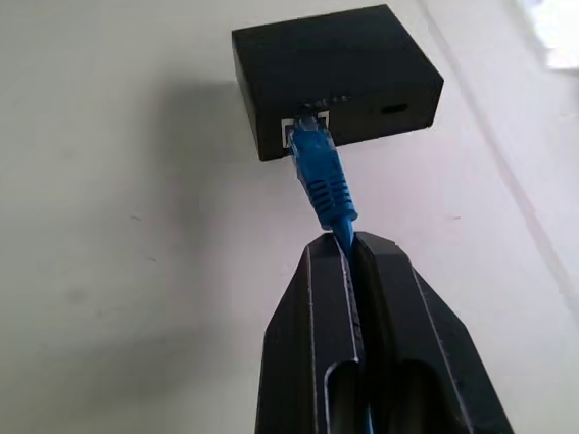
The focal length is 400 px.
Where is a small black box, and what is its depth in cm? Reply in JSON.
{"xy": [350, 67], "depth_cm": 13.7}
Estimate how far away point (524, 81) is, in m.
0.190
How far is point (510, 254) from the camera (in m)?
0.147
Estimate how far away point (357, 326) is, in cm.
6.6
